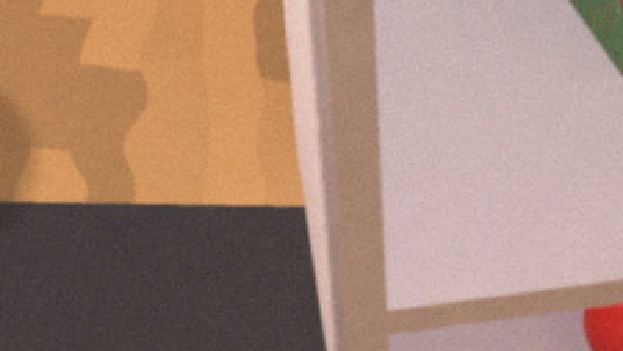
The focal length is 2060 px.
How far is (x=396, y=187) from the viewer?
809 mm

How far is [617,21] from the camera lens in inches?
32.35

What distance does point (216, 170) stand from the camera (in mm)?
1122

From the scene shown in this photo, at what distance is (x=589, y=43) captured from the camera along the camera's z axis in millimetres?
851

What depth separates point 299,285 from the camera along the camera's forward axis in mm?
1070

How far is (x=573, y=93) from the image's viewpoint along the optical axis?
83.4 centimetres
